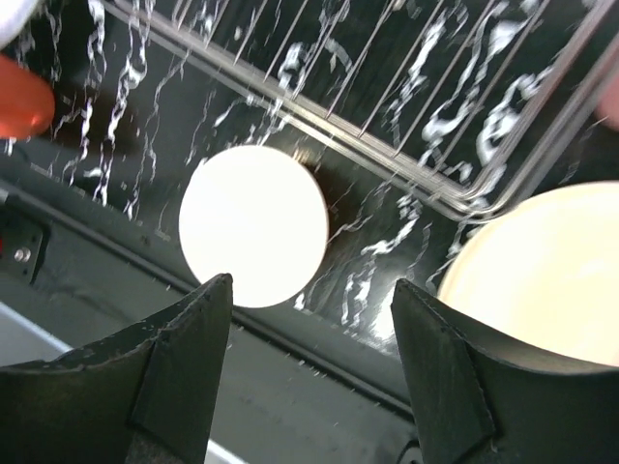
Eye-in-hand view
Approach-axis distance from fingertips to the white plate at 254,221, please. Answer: 117 millimeters in the pointing direction.
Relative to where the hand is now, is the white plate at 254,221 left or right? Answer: left
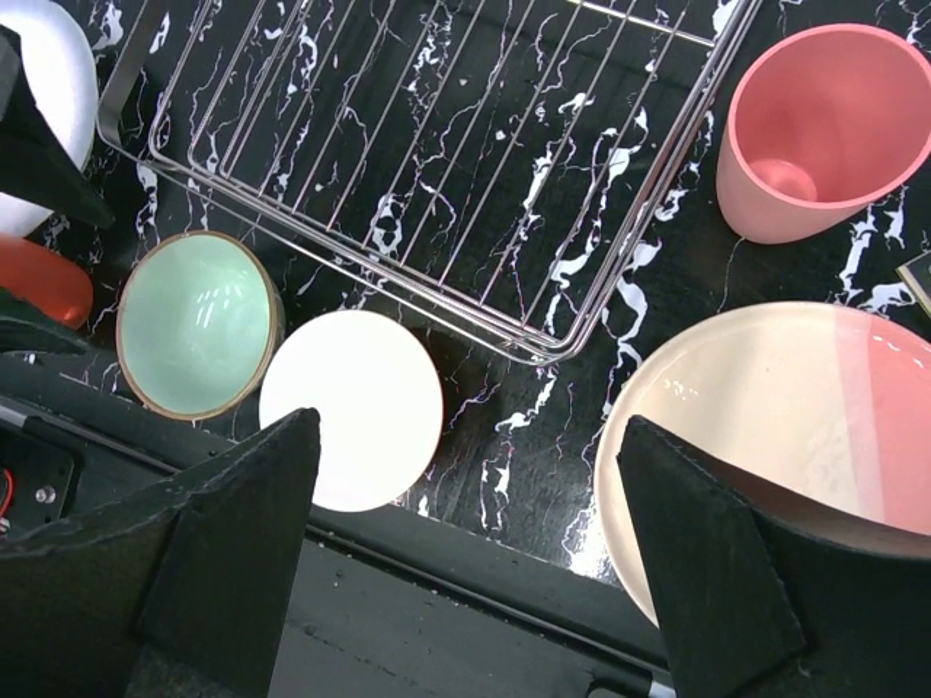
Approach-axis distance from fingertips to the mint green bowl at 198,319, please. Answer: 195 millimeters in the pointing direction.
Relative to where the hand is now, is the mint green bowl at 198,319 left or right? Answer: left
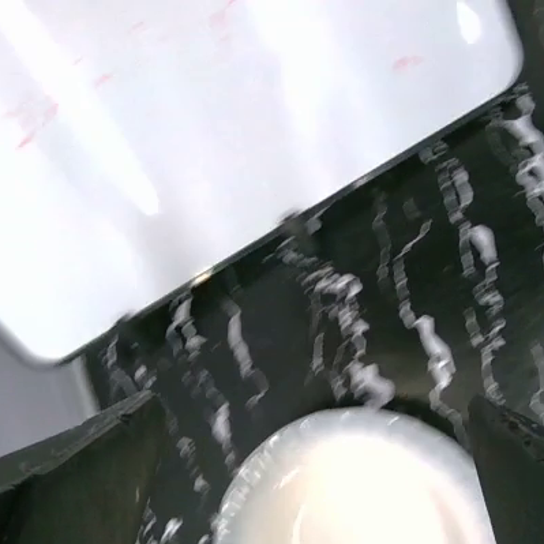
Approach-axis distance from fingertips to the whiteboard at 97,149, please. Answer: 229 millimeters in the pointing direction.
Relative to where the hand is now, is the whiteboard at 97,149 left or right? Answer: left
